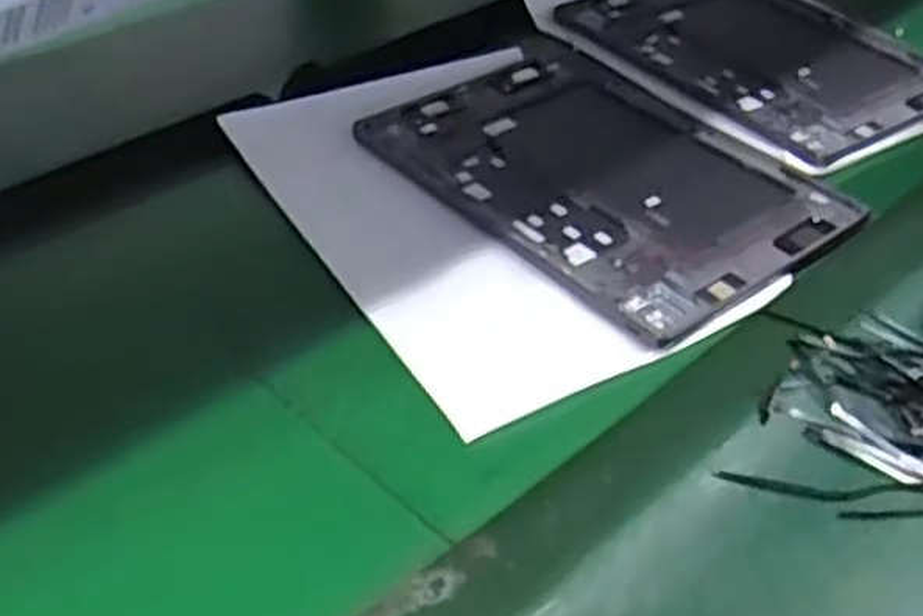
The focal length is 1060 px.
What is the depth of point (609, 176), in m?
0.60
